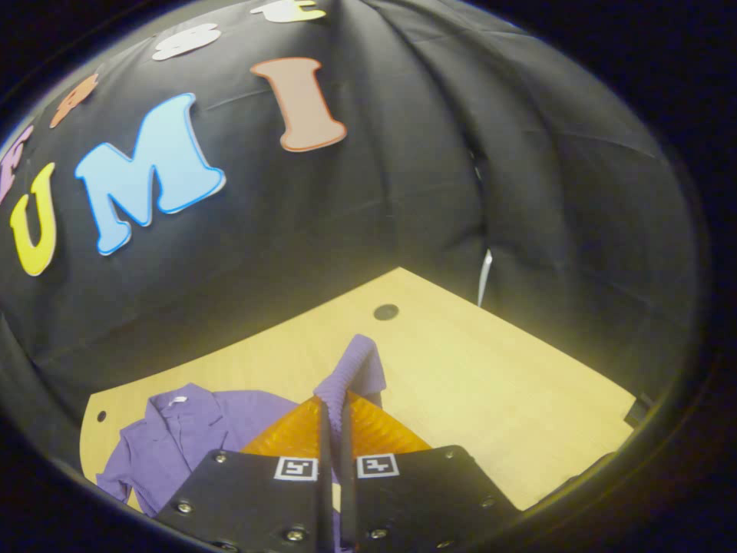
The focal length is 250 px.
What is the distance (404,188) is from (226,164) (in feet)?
1.262

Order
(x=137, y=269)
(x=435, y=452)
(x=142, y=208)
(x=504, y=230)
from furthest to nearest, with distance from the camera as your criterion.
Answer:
1. (x=504, y=230)
2. (x=137, y=269)
3. (x=142, y=208)
4. (x=435, y=452)

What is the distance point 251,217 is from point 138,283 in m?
0.308

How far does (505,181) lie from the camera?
0.480m

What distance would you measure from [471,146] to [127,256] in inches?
33.43

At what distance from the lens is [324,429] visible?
8.8 centimetres

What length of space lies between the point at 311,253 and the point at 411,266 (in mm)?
265

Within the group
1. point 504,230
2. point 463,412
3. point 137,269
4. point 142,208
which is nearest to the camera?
point 463,412

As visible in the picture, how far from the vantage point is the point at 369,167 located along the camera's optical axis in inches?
19.60

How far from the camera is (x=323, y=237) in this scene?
51.6 cm

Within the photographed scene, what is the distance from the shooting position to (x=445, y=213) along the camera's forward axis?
0.576m

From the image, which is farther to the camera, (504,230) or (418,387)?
(504,230)

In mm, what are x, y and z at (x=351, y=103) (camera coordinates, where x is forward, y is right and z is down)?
(419, -19, -435)

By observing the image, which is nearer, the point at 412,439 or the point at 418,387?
the point at 412,439

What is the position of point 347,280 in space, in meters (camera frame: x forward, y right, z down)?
(0.585, -0.050, 0.011)

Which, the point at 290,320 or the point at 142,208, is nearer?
the point at 142,208

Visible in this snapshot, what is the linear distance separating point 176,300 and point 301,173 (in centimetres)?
40.7

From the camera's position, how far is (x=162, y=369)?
428 millimetres

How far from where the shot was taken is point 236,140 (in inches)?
13.82

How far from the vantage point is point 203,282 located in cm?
42.6

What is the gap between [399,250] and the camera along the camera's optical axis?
614 millimetres

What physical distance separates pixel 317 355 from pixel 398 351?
14.5cm

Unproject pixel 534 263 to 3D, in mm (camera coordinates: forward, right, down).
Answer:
(520, 424, -41)
